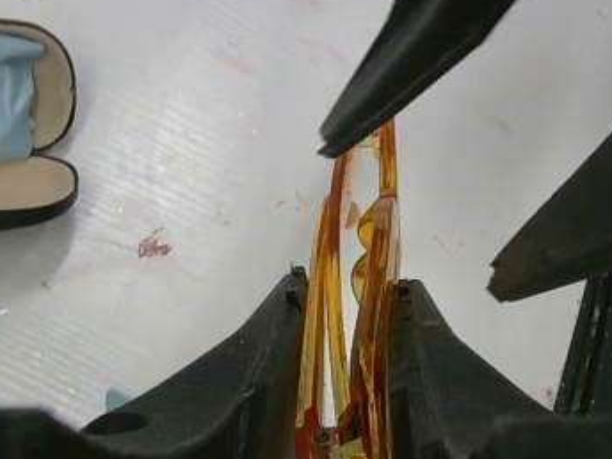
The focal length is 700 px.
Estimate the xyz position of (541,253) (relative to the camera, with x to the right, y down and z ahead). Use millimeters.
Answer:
(50, 5, 145)

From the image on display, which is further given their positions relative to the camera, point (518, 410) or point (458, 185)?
point (458, 185)

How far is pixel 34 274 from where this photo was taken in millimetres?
330

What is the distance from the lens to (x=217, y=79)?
15.21 inches

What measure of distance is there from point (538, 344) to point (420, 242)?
0.296ft

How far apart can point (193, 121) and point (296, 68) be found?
0.070 m

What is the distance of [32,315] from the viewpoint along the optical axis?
0.325 metres

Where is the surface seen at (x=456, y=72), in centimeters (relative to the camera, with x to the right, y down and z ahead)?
(9.6, -10.1, 43.5)

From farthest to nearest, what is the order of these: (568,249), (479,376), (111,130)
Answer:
(111,130) → (568,249) → (479,376)

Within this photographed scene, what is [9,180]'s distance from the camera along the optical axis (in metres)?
0.318

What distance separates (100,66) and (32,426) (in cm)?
35.8

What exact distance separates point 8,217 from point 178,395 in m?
0.225

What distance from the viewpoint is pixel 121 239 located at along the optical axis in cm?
34.6

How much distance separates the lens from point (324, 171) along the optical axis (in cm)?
38.7

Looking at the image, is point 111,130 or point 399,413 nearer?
point 399,413

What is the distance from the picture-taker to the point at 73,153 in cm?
35.2

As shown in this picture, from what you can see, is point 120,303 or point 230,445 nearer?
point 230,445

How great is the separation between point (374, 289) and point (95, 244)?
0.783 ft

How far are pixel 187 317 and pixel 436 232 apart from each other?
147 millimetres

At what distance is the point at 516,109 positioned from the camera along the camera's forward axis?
1.443ft

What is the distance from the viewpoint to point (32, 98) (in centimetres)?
33.8

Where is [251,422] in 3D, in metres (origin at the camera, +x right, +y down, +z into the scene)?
(-0.006, 0.022, 0.080)

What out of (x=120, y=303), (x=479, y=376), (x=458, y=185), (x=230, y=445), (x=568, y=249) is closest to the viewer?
(x=230, y=445)
